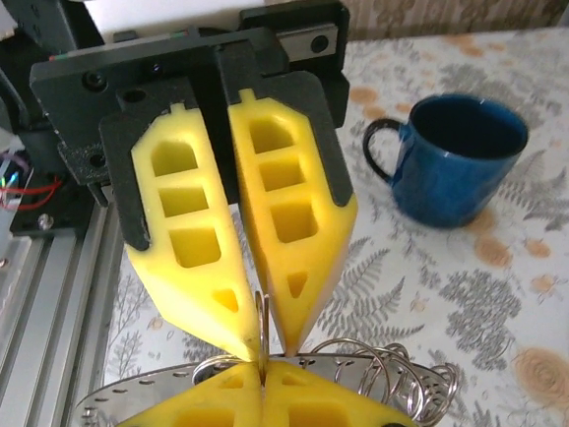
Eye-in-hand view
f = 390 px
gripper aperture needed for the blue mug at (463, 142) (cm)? The blue mug at (463, 142): about 9.5 centimeters.
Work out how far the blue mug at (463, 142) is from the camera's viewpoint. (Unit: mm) Estimated at 345 millimeters.
